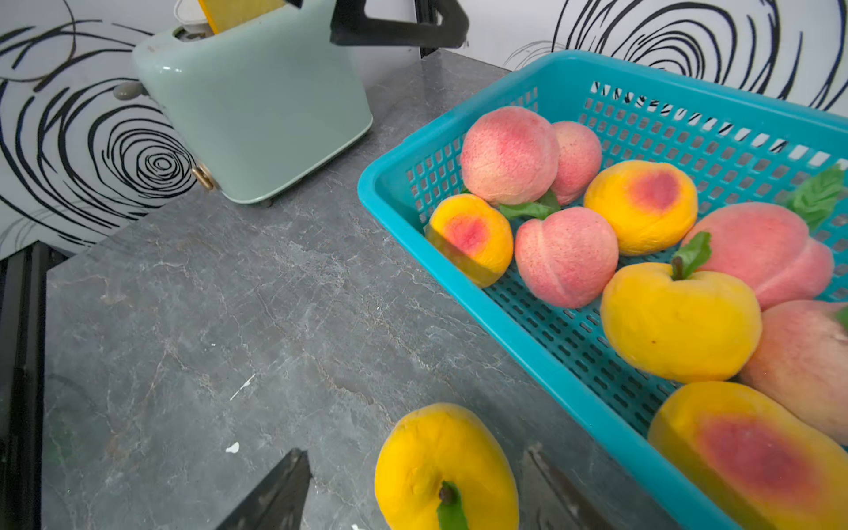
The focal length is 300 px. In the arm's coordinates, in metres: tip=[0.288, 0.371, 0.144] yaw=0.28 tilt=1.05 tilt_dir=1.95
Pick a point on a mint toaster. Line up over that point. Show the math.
Mint toaster: pixel (257, 105)
Going straight down, the gripper lands at: (438, 448)
Offset right in the picture ≈ -0.184 m
Offset up in the picture ≈ 0.298 m
Picture right, in the arm's axes = (cos(yaw), sin(yaw)) = (cos(0.28), sin(0.28)) = (0.961, 0.276)
Picture up, in the arm's axes = (-sin(yaw), cos(yaw)) = (-0.276, 0.961)
Move = offset right × picture right + offset up × picture up = -0.184 × (0.961, 0.276) + 0.298 × (-0.276, 0.961) = (-0.259, 0.236) m
New position = tip + move = (0.288, 0.371) + (-0.259, 0.236) = (0.029, 0.607) m
Length of the move = √((-0.259)² + 0.236²) = 0.350 m
Already lined up (within 0.02 m)? 0.350 ≥ 0.02, so no
